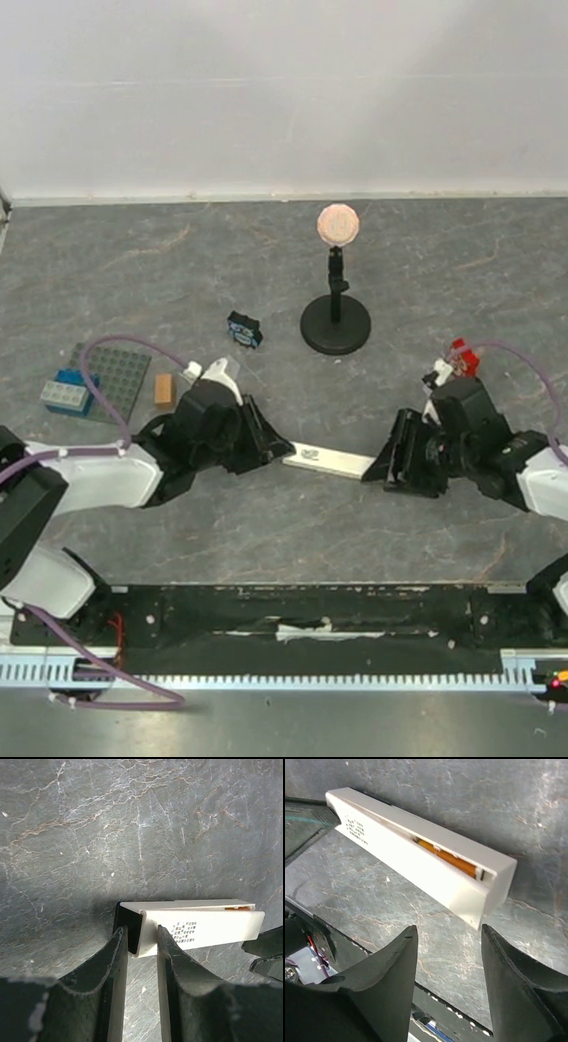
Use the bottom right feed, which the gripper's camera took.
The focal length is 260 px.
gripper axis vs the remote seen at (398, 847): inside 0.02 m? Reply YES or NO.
NO.
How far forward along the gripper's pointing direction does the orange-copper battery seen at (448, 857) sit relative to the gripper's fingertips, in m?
Around 0.024 m.
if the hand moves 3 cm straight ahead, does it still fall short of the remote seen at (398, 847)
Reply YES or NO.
YES.
